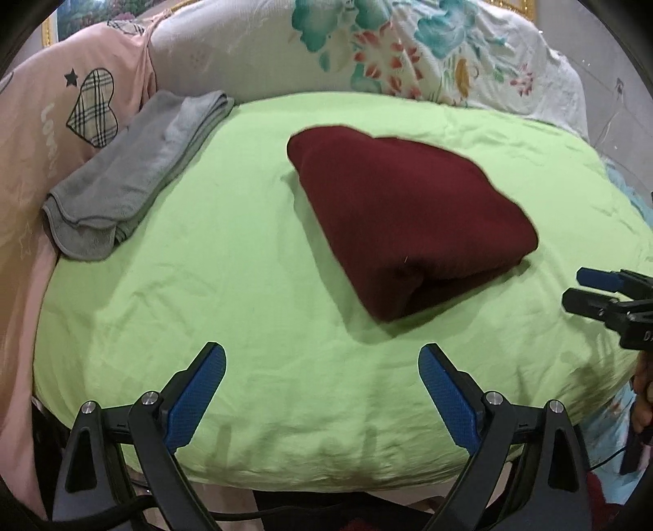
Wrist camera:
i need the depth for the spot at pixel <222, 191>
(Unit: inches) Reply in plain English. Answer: The depth of the spot at pixel <222, 191> is 12.8 in.
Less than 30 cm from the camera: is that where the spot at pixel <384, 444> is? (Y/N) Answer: Y.
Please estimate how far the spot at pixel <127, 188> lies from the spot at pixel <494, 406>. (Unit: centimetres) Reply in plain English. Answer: A straight line from the spot at pixel <127, 188> to the spot at pixel <494, 406> would be 45.6 cm long.
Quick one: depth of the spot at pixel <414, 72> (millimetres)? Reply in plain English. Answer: The range from the camera to the spot at pixel <414, 72> is 433 mm.
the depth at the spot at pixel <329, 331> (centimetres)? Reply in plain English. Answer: From the viewpoint of this photo, the spot at pixel <329, 331> is 19.2 cm away.
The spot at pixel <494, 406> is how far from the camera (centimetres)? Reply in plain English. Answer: From the lens, the spot at pixel <494, 406> is about 6.1 cm away.
